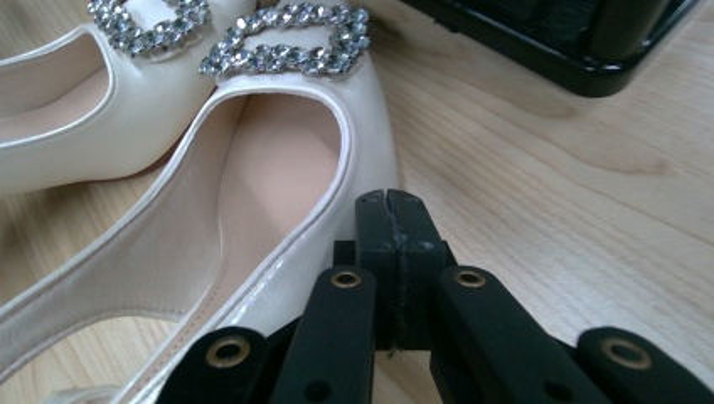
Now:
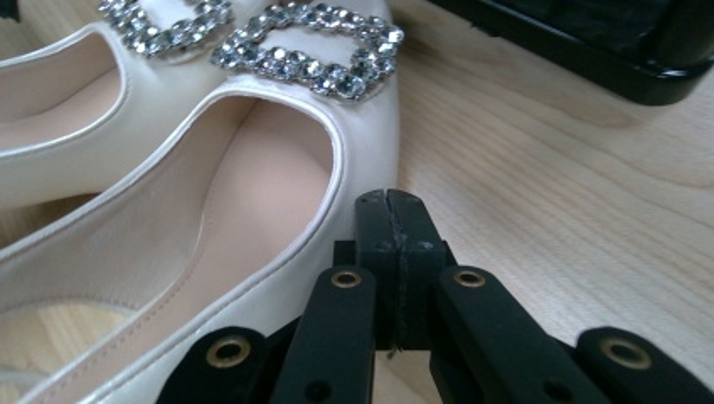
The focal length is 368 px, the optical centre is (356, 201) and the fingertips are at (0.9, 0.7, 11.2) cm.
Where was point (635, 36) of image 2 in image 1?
[576, 30]
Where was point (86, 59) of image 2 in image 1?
[79, 58]
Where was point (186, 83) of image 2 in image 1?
[168, 79]
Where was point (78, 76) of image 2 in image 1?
[72, 74]
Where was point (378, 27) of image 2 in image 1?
[344, 12]
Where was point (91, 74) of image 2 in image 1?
[84, 73]
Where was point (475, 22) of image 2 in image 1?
[438, 19]
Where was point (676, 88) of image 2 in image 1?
[612, 81]
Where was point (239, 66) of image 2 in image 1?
[230, 70]
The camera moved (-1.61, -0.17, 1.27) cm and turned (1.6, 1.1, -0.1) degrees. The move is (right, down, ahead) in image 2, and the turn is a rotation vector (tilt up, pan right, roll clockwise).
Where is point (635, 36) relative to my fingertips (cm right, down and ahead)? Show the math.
Match in image 1: (576, 30)
Lens distortion: small
Corrected for the turn = (576, 30) rotated by (-1.6, -1.1, 0.1) degrees = (564, 45)
Disparity in x = 564 - 635 = -71 px
Pixels from centre = 564 - 356 = 208 px
Depth = (focal length · move right - pixels from centre · move ahead) / disparity = (368 · (-1.61) - 208 · 1.27) / (-71) = (-592.48 - 264.16) / (-71) = -856.64 / (-71) = 12.1 cm
Right of the camera = (x - centre x) · depth / focal length = (635 - 356) · 12.1 / 368 = 9.2 cm
Down from the camera = (y - centre y) · depth / focal length = (36 - 201) · 12.1 / 368 = -5.4 cm
From the fingertips = (right, down, depth) - fingertips = (9.2, -5.4, 12.1) - (0.9, 0.7, 11.2) = (8.3, -6.1, 0.9) cm
Would the fingertips close on that exact spot? no
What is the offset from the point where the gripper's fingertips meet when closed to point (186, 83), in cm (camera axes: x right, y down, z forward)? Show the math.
Match in image 1: (168, 79)
Lens distortion: small
Corrected for the turn = (168, 79) rotated by (-1.6, -1.1, 0.1) degrees = (161, 89)
Disparity in x = 161 - 186 = -25 px
Pixels from centre = 161 - 356 = -195 px
Depth = (focal length · move right - pixels from centre · move ahead) / disparity = (368 · (-1.61) - (-195) · 1.27) / (-25) = (-592.48 - (-247.65)) / (-25) = -344.83 / (-25) = 13.8 cm
Right of the camera = (x - centre x) · depth / focal length = (186 - 356) · 13.8 / 368 = -6.4 cm
Down from the camera = (y - centre y) · depth / focal length = (83 - 201) · 13.8 / 368 = -4.4 cm
From the fingertips = (right, down, depth) - fingertips = (-6.4, -4.4, 13.8) - (0.9, 0.7, 11.2) = (-7.3, -5.1, 2.6) cm
Would the fingertips close on that exact spot? no
